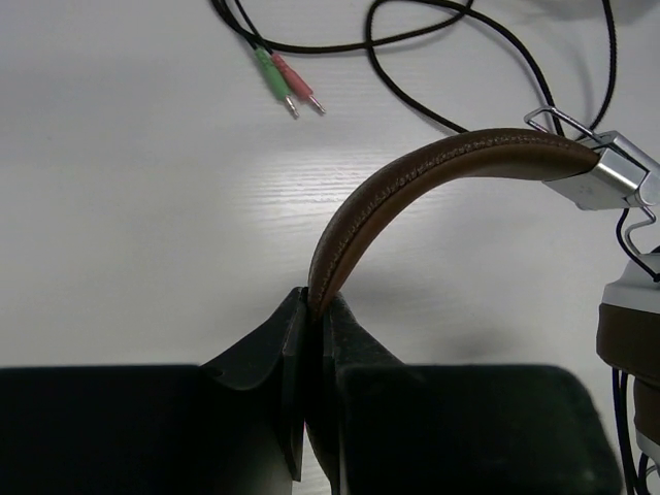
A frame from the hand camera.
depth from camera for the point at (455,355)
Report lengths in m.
0.259 meters or so.

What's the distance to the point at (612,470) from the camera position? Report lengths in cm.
About 2.9 centimeters.

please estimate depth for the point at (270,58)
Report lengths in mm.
The camera is 255 millimeters from the point at (270,58).

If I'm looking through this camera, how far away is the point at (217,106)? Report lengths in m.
Depth: 0.249 meters.

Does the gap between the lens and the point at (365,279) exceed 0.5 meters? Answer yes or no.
No

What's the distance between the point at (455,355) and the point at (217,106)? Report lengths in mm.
approx 217 millimeters

